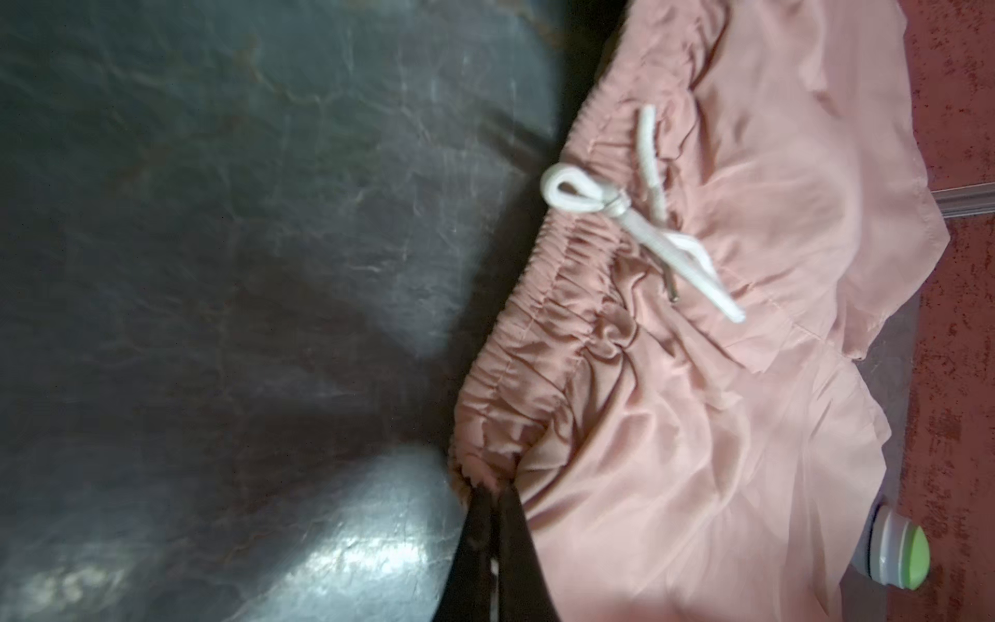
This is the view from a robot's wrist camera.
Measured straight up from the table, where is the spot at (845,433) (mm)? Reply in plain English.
It's 22 mm up.
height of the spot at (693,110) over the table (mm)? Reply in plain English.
It's 32 mm up.
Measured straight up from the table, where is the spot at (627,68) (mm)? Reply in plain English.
It's 24 mm up.
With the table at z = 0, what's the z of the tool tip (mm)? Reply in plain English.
The tips are 30 mm up.
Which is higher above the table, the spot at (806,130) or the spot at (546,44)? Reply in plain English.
The spot at (806,130) is higher.
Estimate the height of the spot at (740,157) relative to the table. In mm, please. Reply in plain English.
It's 40 mm up.
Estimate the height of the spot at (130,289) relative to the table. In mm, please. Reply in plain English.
It's 0 mm up.
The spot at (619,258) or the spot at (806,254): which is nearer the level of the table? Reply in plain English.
It's the spot at (619,258).
